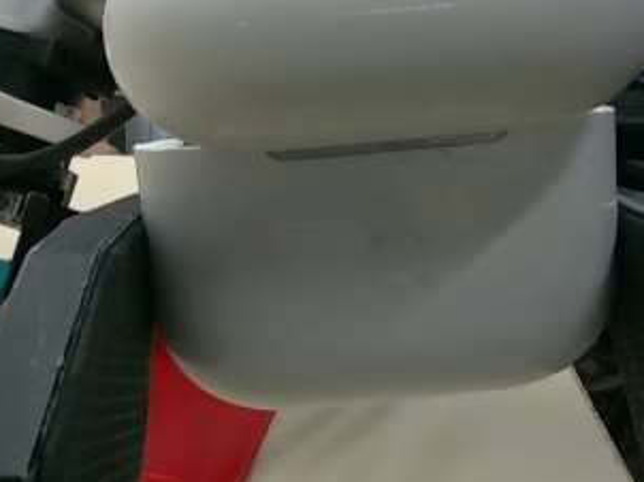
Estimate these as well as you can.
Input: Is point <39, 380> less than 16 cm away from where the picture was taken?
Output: Yes.
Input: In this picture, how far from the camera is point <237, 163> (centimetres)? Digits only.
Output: 8.5
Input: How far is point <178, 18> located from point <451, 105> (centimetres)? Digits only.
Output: 2.6
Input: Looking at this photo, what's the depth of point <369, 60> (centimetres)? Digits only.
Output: 7.4
